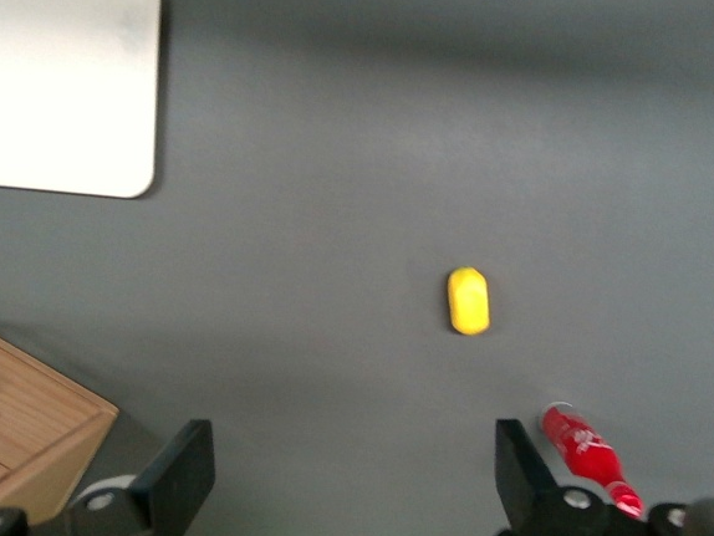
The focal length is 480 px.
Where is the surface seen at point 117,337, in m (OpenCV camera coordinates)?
(-0.308, 0.090, 0.631)

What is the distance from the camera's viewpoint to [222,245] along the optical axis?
609mm

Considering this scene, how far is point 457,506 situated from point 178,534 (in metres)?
0.612

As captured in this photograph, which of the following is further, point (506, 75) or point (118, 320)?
point (118, 320)

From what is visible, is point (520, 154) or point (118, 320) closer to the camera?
point (520, 154)

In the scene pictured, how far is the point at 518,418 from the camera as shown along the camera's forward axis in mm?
623

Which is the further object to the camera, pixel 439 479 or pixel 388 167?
pixel 439 479

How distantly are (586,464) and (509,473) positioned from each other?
1.462 feet

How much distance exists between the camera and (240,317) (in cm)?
62.0

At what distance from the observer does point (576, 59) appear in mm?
563

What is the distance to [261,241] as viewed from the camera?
606 millimetres

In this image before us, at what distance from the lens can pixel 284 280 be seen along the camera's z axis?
61.2cm

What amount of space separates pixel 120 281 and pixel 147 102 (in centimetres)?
22.6

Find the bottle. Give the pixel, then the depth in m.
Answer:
[587,457], 0.497 m

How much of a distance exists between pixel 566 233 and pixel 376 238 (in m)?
0.239

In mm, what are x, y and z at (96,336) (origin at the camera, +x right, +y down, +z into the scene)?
(-336, 88, 632)

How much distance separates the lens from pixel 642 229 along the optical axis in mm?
585

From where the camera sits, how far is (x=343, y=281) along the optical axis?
0.609 m
